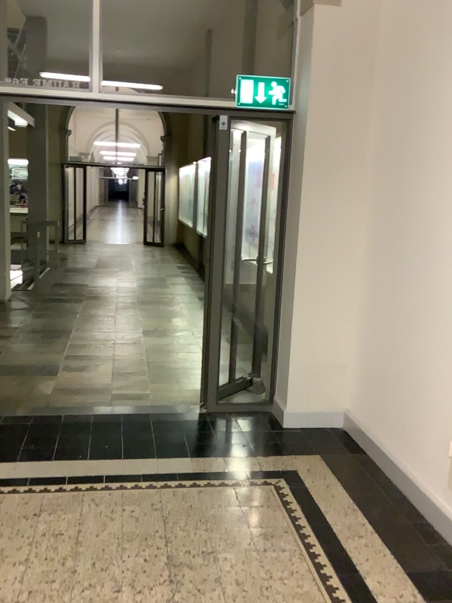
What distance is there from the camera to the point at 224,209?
4.33m

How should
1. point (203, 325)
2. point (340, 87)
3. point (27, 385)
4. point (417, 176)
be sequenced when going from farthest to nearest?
point (27, 385) > point (203, 325) > point (340, 87) > point (417, 176)

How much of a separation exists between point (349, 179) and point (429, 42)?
1.05 metres

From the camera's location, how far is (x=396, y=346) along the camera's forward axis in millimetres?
3689

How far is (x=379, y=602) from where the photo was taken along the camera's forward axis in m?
2.55

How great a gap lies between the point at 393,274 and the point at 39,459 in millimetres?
2338

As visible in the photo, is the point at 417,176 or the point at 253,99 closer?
the point at 417,176

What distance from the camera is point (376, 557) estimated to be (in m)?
2.85

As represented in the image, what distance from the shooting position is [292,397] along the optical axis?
4.35m

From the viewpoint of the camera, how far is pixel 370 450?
397 centimetres

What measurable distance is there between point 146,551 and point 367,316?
7.08ft

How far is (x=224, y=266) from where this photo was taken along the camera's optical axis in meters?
4.39

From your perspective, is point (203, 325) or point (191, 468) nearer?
point (191, 468)

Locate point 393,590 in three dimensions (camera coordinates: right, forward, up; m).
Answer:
(0.69, 2.63, -1.18)

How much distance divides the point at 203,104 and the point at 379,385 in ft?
7.05

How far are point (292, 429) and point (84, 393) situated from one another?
1605 millimetres

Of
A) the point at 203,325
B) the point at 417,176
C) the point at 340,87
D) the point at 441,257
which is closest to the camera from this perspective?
the point at 441,257

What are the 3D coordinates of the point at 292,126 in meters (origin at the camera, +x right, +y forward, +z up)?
(0.43, 4.07, 1.13)

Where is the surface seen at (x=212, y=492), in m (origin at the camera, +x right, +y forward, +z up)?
(-0.07, 3.39, -1.02)

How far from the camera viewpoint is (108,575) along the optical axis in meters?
2.62

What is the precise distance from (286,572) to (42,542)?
109 cm

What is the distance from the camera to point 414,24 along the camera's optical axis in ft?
11.4

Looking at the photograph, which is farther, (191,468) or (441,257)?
(191,468)
